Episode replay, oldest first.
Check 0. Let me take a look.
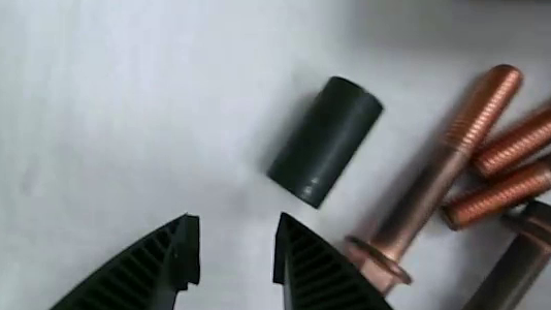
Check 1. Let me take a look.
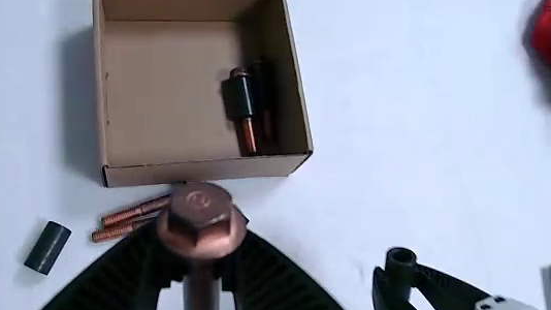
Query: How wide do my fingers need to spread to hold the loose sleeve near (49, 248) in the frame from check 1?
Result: 19 millimetres
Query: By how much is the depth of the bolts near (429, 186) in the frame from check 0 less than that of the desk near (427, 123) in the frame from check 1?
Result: 303 millimetres
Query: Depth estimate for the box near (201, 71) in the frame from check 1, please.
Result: 412 millimetres
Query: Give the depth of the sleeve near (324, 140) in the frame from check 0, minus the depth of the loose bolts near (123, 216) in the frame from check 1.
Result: -225 millimetres
